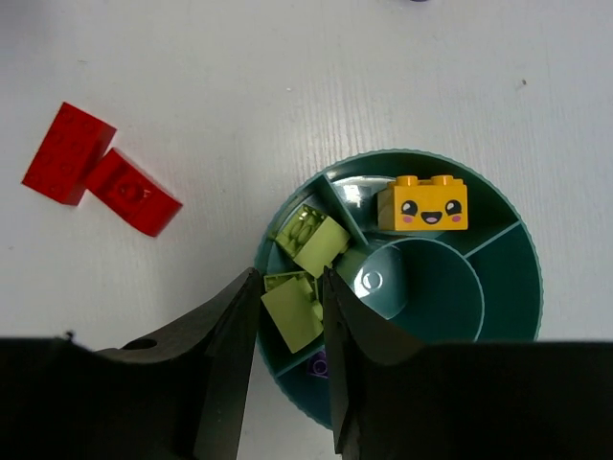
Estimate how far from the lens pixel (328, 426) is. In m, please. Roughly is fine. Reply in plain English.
0.19 m.
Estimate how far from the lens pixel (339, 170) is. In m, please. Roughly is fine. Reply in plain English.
It's about 0.19 m away.
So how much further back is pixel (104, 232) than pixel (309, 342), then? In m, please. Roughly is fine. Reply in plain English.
It's 0.08 m farther away.
